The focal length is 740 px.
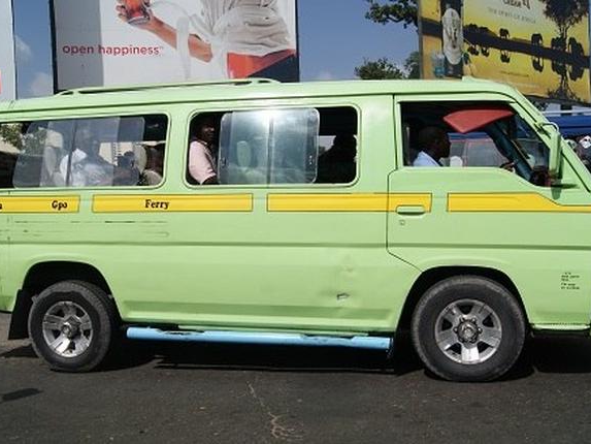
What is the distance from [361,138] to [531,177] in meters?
1.32

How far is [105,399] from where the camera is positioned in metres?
5.51

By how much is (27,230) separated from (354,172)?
281cm

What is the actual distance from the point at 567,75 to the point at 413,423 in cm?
2207

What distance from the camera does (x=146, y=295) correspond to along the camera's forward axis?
602 cm

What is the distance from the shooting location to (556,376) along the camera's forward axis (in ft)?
19.3

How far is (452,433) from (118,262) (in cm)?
298

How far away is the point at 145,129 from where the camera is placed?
6.15 metres

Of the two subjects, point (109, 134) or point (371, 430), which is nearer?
point (371, 430)

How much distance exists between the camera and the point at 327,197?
5623 mm

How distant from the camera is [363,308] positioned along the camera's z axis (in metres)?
5.67

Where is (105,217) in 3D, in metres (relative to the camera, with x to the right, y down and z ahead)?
(-1.56, -0.04, 6.02)

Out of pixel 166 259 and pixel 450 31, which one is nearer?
pixel 166 259

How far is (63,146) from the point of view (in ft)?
20.5

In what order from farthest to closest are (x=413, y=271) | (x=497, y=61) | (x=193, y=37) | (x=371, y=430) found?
(x=497, y=61) → (x=193, y=37) → (x=413, y=271) → (x=371, y=430)

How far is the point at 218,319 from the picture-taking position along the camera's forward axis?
598cm

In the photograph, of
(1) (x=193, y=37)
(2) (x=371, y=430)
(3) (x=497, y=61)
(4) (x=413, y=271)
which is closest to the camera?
(2) (x=371, y=430)

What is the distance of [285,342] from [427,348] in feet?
3.59

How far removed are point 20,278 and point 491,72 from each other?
1838 cm

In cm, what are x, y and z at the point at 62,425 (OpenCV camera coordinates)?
(-156, 137, 491)

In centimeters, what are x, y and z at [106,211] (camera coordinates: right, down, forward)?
(-155, -9, 601)

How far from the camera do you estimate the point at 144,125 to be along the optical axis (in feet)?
20.2
